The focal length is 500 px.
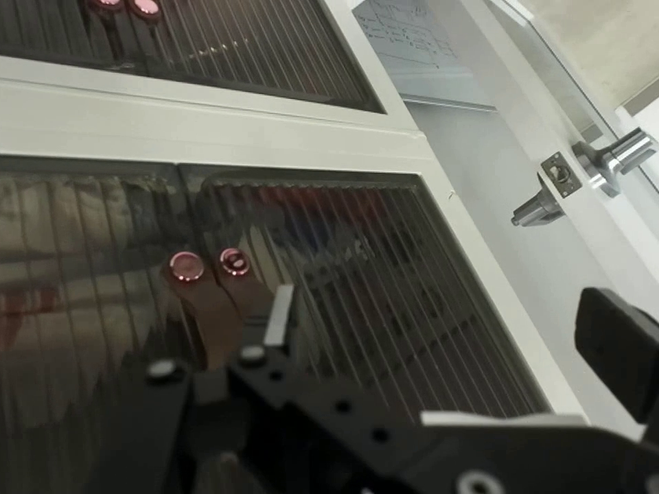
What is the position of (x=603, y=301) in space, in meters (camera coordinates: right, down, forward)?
(0.080, 0.016, 0.145)

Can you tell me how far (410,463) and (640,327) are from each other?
8.6 centimetres

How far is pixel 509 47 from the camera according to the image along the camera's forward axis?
76.5 centimetres

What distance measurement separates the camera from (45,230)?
0.736 feet

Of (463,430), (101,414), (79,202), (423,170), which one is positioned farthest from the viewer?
(423,170)

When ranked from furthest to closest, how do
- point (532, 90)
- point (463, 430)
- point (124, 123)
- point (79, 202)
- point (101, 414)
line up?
point (532, 90), point (124, 123), point (79, 202), point (101, 414), point (463, 430)

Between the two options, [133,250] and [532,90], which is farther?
[532,90]

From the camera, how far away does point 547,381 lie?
332mm

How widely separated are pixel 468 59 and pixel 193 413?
0.744 metres

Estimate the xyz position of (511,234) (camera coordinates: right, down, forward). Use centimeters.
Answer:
(37.3, -2.5, 102.2)

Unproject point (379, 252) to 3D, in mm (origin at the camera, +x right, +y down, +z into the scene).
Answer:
(33, 3, 331)

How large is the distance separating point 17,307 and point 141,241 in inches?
2.36

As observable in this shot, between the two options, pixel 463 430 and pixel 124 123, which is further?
pixel 124 123

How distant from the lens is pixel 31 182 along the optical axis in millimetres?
231

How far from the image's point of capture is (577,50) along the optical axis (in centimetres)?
228.3

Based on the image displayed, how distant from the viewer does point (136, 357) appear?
8.50 inches

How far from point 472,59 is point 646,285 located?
39.1cm

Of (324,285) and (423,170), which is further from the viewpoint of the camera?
(423,170)

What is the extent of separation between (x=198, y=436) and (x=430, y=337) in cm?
22.1

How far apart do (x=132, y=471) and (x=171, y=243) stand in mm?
180

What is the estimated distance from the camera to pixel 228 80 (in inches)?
13.36

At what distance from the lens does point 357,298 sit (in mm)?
300

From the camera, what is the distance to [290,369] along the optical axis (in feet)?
0.364
